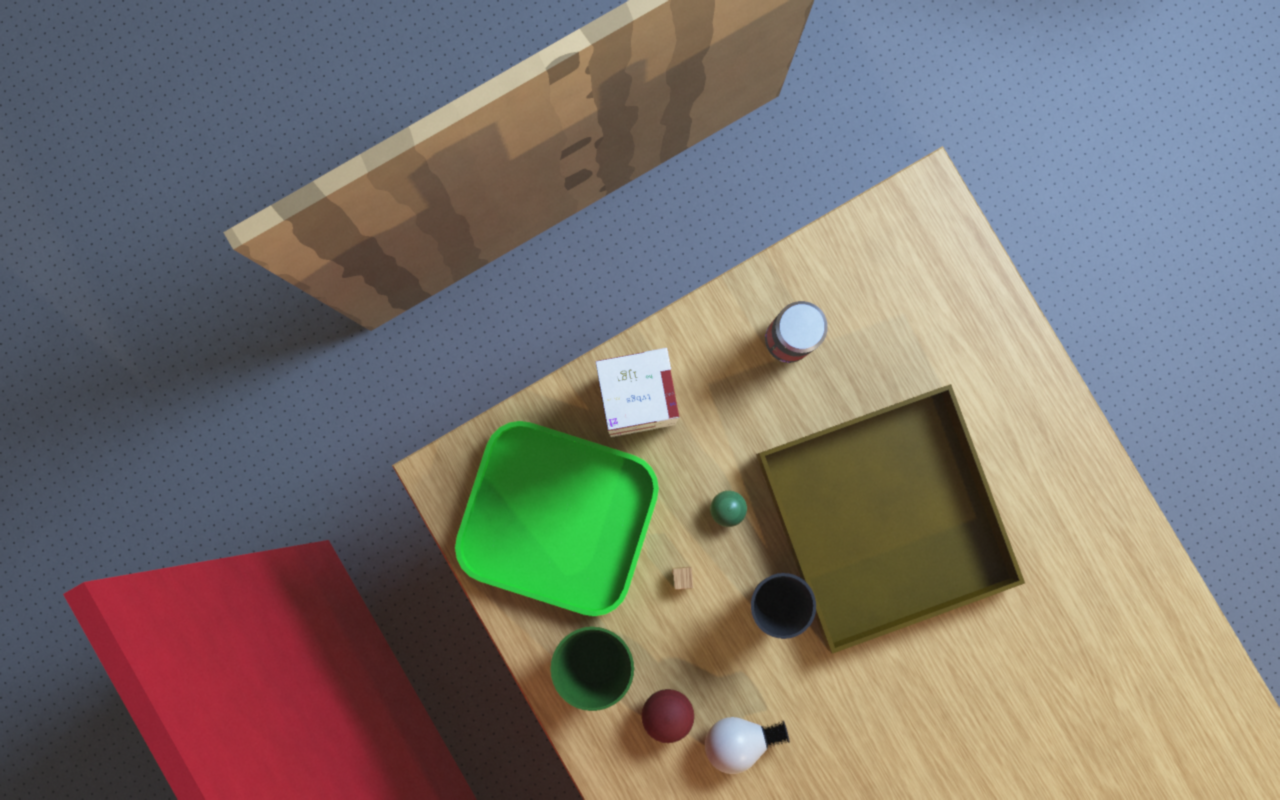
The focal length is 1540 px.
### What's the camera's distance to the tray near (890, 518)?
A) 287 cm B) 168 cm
B)

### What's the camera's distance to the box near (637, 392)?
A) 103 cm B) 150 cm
B)

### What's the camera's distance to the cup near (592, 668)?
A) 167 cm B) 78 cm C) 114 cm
A)

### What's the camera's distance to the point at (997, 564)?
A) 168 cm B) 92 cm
A)

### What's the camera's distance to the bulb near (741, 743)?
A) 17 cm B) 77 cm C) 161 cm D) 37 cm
C)

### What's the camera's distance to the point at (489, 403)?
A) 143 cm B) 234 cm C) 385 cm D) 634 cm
B)

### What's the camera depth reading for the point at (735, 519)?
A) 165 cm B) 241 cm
A)

